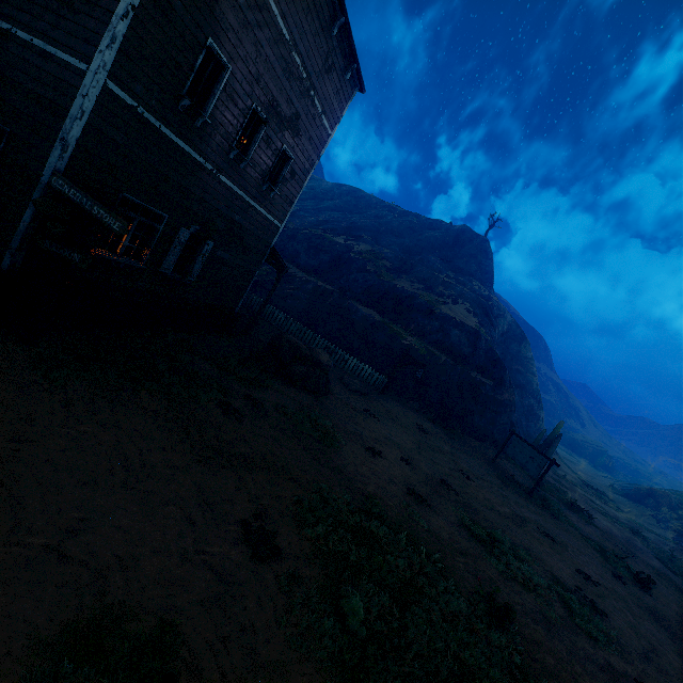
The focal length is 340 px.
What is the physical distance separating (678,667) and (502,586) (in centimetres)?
579

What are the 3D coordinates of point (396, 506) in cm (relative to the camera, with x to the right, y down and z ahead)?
(139, 416, 862)

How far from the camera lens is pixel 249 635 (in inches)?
156

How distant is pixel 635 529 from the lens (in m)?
24.5

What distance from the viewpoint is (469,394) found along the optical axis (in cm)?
2305

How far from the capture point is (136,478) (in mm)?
5105

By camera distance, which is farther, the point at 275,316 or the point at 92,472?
the point at 275,316

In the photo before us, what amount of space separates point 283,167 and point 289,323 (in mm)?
9826

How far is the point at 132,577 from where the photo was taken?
3.85 m

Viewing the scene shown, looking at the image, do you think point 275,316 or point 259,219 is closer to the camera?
point 259,219

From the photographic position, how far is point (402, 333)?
24.0 m

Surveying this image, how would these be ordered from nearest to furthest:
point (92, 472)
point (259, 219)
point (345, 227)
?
point (92, 472)
point (259, 219)
point (345, 227)

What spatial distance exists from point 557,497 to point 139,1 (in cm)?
2660

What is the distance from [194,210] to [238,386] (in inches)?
202

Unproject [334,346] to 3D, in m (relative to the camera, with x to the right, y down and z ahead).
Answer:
(-0.45, 0.31, 21.94)

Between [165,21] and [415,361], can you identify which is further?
[415,361]

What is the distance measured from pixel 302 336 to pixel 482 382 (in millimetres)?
13076

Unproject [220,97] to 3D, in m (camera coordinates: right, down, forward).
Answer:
(-2.97, -5.97, 8.37)

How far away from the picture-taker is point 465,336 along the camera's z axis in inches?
1051

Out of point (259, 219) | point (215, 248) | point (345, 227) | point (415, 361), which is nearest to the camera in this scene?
point (215, 248)

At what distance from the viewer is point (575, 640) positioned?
7410 millimetres

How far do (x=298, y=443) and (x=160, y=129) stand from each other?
7.96 metres

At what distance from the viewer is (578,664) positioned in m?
6.74
